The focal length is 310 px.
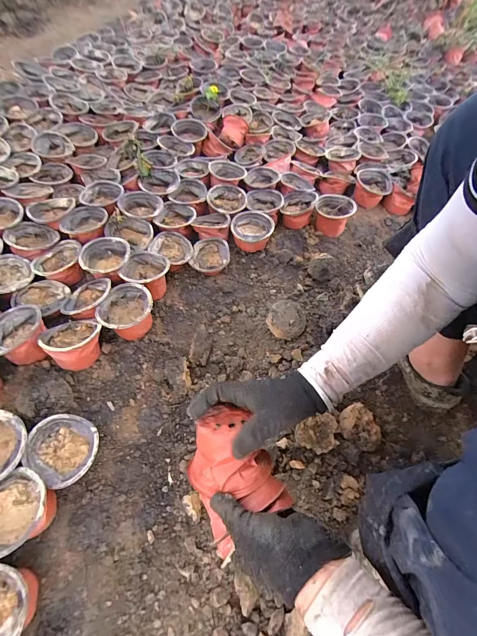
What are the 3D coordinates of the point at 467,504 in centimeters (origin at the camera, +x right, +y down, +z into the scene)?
(12.8, 10.4, 17.4)

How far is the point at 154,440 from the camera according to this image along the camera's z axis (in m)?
0.50

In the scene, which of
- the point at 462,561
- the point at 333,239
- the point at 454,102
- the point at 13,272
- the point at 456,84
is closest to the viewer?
the point at 462,561

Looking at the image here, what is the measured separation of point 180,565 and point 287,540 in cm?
23.1

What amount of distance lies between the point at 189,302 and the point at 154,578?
1.491 feet

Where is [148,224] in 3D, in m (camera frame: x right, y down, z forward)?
(-0.206, -0.214, 0.718)

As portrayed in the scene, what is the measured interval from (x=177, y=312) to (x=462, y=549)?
56.7 cm

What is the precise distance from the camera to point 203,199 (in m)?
0.77

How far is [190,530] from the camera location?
0.44 m

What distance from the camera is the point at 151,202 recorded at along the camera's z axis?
0.77 meters

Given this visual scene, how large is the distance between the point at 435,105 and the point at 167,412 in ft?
4.77

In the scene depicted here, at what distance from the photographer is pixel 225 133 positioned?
3.080 feet

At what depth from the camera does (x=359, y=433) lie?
500 mm

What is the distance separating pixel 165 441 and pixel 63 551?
7.32 inches

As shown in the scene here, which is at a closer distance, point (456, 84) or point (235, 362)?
point (235, 362)

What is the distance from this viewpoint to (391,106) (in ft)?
3.75

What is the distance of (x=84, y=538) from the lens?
1.412ft

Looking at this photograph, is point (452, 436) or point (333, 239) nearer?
point (452, 436)

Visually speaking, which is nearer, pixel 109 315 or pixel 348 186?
pixel 109 315

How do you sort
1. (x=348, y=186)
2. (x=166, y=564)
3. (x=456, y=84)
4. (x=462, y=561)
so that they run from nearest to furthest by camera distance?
1. (x=462, y=561)
2. (x=166, y=564)
3. (x=348, y=186)
4. (x=456, y=84)

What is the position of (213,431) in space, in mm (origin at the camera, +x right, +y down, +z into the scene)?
(-28, 126, 347)

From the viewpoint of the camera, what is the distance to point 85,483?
465 mm

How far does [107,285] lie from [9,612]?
48.0 centimetres
